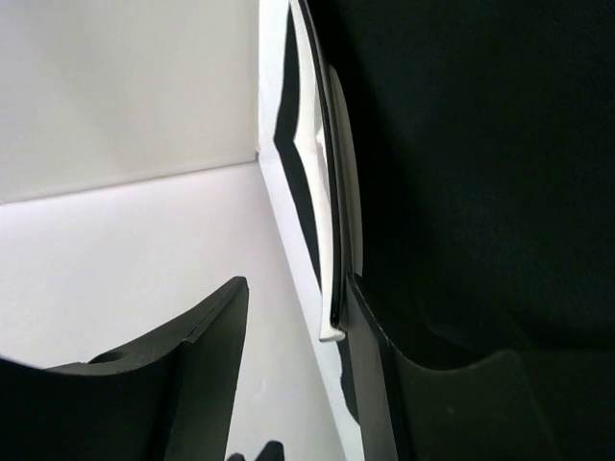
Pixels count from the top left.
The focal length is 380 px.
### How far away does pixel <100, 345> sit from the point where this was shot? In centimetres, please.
69.4 centimetres

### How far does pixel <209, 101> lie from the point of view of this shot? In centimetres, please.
65.3 centimetres

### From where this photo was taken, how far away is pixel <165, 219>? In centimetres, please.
79.9 centimetres

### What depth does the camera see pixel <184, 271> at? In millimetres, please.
765 millimetres

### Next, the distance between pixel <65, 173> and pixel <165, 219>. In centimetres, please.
19.9 centimetres

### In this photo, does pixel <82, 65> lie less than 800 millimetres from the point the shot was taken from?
Yes

